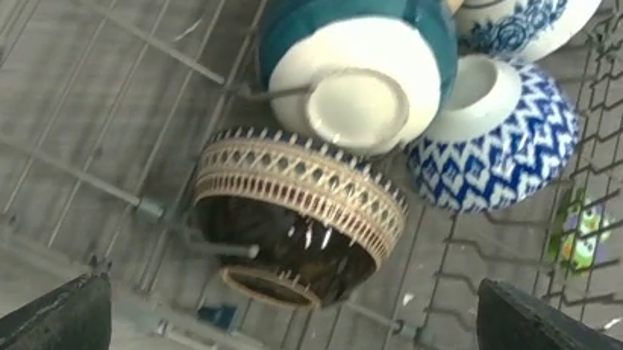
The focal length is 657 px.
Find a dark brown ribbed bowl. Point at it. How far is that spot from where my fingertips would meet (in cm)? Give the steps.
Where the fingertips would meet: pixel (292, 287), depth: about 14.9 cm
Dark brown ribbed bowl: pixel (298, 212), depth: about 29.1 cm
Ahead = object depth - fingertip depth = 29.1 - 14.9 = 14.2 cm
Right of the fingertips: about 0.0 cm
Down from the fingertips: about -1.6 cm
Total distance = sqrt(ahead^2 + right^2 + down^2) = sqrt(14.2^2 + 0.0^2 + (-1.6)^2) = 14.3 cm
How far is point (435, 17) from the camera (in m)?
0.338
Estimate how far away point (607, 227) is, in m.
0.550
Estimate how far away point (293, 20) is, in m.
0.335
